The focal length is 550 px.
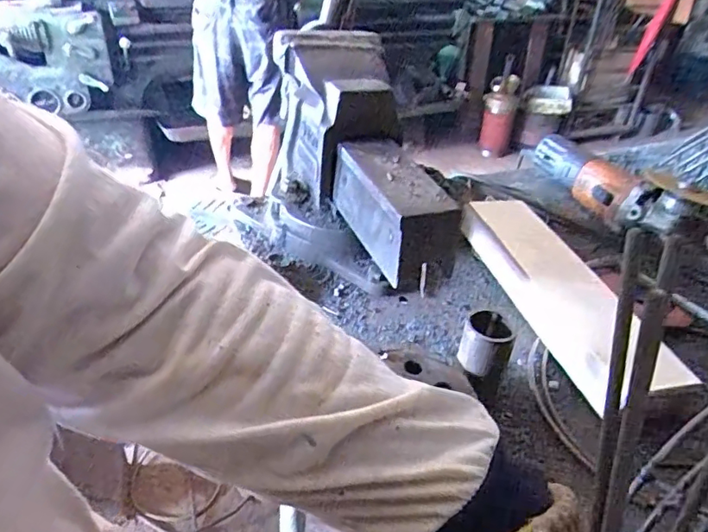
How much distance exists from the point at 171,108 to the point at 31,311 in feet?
8.465

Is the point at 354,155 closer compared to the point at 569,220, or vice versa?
the point at 354,155

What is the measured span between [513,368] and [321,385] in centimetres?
30.7

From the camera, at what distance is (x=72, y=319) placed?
8.81 inches

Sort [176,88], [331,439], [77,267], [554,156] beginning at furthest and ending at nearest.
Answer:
[176,88] → [554,156] → [331,439] → [77,267]

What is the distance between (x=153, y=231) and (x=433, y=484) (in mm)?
171

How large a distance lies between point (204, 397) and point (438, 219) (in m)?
0.285

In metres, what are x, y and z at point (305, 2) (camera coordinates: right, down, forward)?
(-0.221, -1.197, 2.486)

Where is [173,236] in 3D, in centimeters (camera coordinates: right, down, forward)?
(-8.5, -1.4, 25.8)

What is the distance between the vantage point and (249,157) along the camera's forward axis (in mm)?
2544

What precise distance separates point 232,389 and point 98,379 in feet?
0.189

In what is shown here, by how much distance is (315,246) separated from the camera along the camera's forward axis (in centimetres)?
61.1

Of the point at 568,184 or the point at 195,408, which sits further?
the point at 568,184

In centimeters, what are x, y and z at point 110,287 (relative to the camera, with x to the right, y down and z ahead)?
(-10.3, 0.9, 23.2)

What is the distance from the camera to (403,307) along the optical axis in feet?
1.873

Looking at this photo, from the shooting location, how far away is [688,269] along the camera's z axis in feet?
2.178

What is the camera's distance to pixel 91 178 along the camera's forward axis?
0.749 ft

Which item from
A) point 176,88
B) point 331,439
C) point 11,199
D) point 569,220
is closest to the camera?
point 11,199

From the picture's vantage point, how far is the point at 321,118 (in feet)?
1.850

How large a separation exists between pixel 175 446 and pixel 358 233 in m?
0.339

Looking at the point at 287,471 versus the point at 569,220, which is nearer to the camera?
the point at 287,471

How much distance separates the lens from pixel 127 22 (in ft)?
7.186

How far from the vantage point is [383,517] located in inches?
9.97
